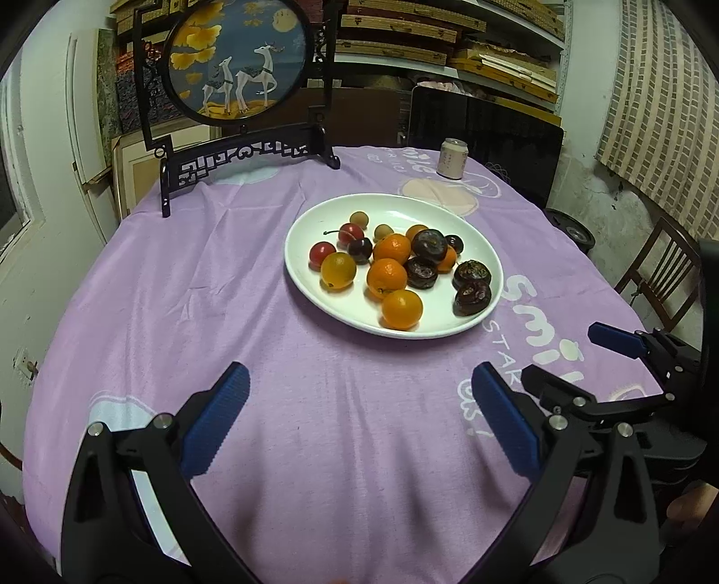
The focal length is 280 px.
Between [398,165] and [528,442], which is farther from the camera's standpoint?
[398,165]

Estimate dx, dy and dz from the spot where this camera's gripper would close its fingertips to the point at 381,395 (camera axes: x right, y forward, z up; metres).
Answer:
(0.018, 0.085, -0.056)

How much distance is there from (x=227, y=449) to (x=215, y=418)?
0.404ft

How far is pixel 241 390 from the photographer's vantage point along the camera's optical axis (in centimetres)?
10.4

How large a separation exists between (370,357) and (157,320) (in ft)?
0.750

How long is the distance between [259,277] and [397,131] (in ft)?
3.844

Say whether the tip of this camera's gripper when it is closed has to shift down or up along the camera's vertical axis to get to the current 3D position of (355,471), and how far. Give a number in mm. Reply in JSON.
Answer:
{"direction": "down", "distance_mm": 99}

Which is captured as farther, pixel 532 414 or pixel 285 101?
pixel 285 101

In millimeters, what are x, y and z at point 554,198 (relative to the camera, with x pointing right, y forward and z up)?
(1255, 1388, 559)

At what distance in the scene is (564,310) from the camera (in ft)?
0.979

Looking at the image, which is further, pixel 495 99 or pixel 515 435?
pixel 495 99

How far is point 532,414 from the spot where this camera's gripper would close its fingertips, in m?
0.083

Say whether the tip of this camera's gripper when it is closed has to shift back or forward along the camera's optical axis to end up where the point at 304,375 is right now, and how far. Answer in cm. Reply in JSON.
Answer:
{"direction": "forward", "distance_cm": 9.2}

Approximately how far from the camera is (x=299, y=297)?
0.925 feet

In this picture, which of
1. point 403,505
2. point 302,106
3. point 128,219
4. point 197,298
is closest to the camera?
point 403,505

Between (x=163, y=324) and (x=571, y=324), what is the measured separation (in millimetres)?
486

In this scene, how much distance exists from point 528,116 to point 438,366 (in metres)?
1.512

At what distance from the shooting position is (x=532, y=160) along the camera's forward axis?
3.993 feet

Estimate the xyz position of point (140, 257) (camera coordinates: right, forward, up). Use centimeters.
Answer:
(-32.4, 31.3, 4.1)

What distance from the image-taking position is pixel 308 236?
13.24 inches

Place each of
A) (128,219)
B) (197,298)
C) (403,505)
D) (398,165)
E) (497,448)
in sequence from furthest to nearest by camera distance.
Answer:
(398,165) > (128,219) > (197,298) > (497,448) > (403,505)

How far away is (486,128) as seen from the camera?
1102mm

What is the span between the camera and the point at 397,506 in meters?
0.146

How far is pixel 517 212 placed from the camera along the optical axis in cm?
48.5

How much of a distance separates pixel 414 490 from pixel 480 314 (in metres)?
0.175

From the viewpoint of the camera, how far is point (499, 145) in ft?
3.818

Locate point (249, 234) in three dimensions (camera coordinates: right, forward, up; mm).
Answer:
(-154, 362, 71)
